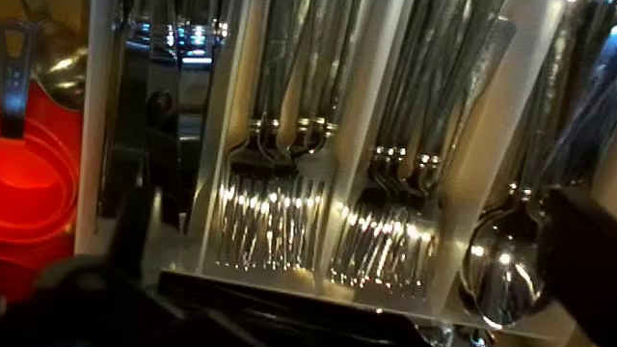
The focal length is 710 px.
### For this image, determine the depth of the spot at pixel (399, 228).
approximately 411mm

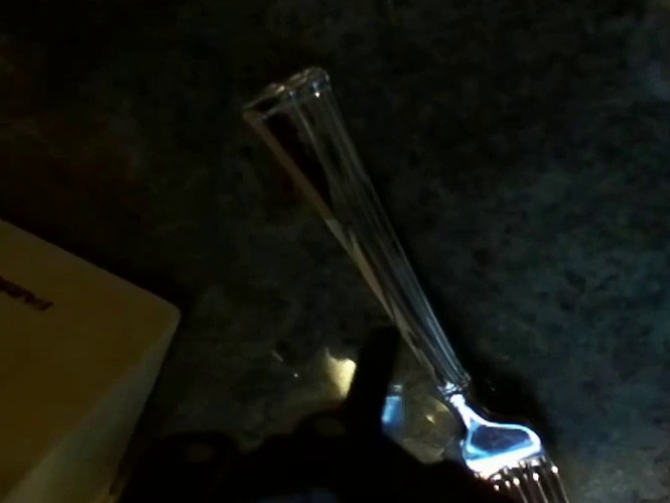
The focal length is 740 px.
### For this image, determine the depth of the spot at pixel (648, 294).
approximately 229mm

